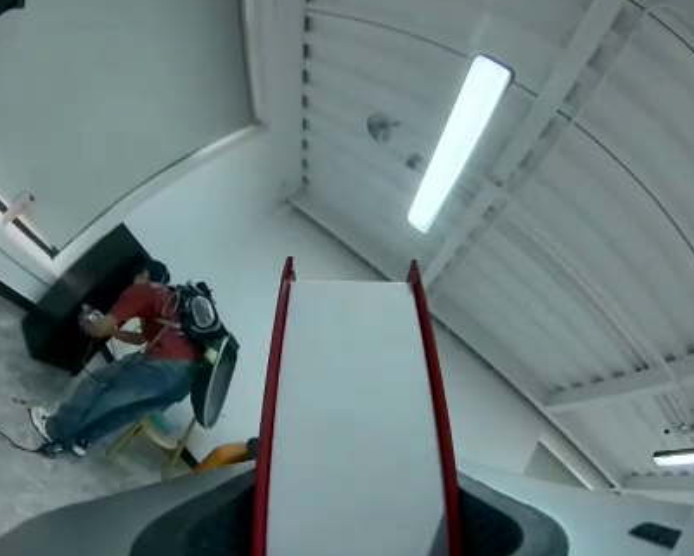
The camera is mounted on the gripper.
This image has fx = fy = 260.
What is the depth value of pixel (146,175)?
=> 182.5 centimeters.
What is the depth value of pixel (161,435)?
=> 132.6 centimeters.
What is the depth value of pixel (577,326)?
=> 161.5 centimeters.
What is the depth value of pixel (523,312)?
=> 197.2 centimeters.
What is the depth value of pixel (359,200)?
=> 269.7 centimeters.
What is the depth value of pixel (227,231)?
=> 272.1 centimeters.
